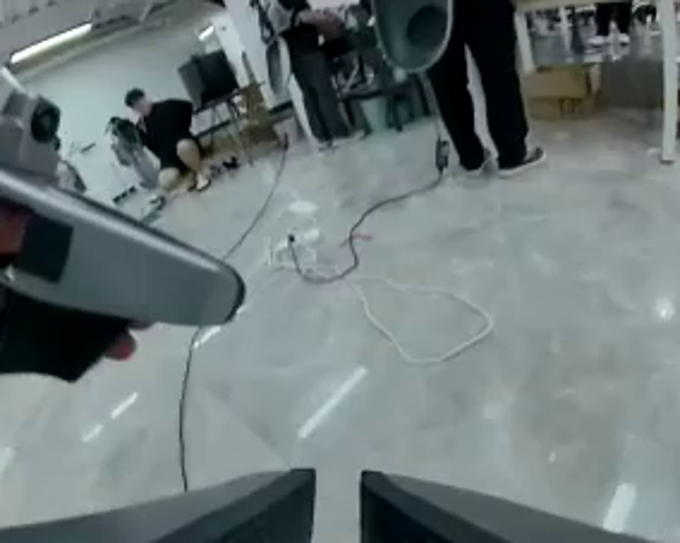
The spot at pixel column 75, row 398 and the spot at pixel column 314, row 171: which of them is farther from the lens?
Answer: The spot at pixel column 314, row 171.
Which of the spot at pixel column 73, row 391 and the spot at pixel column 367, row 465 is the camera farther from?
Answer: The spot at pixel column 73, row 391.
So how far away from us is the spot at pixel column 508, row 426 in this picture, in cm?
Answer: 62.4 cm.
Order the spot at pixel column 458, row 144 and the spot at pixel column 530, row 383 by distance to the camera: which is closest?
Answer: The spot at pixel column 530, row 383.
